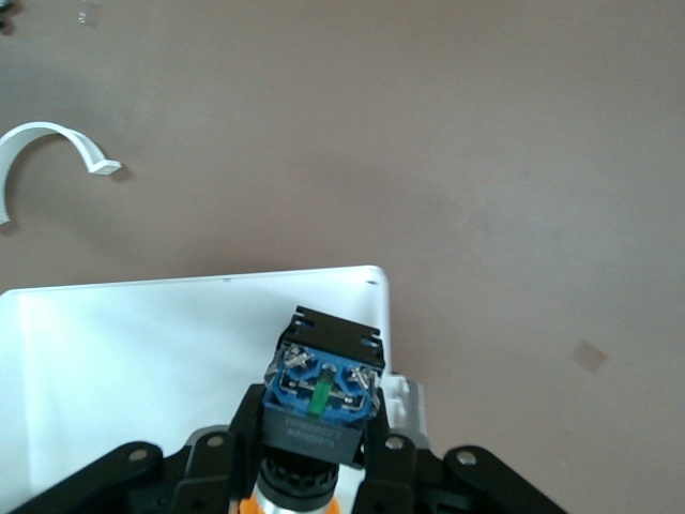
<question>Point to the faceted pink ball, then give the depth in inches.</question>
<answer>Not visible</answer>
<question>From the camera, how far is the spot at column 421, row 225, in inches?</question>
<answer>18 in</answer>
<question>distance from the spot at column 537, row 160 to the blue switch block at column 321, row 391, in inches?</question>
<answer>15 in</answer>
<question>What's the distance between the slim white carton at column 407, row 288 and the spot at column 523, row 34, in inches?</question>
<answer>Slim white carton not found</answer>
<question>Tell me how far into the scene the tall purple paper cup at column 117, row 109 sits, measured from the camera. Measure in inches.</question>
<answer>Not found</answer>
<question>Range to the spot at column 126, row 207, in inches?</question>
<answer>20 in</answer>
